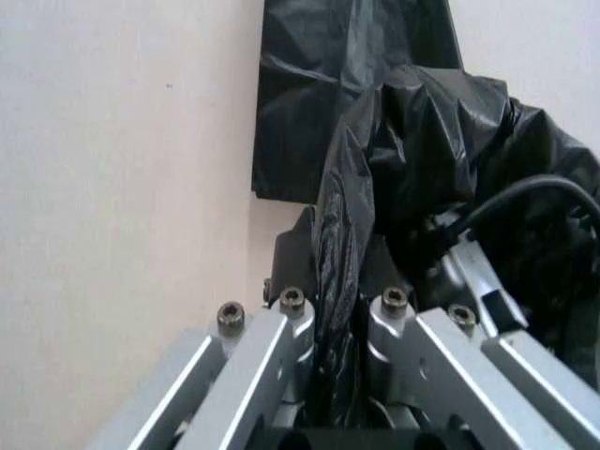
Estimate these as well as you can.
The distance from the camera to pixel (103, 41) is 37.3 centimeters.
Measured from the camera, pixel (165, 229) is 43.7 centimeters away.
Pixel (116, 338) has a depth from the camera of 45.0 centimeters.
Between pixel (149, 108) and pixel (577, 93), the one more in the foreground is pixel (149, 108).
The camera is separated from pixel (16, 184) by 38.4 centimeters.
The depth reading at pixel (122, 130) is 39.8 centimeters.
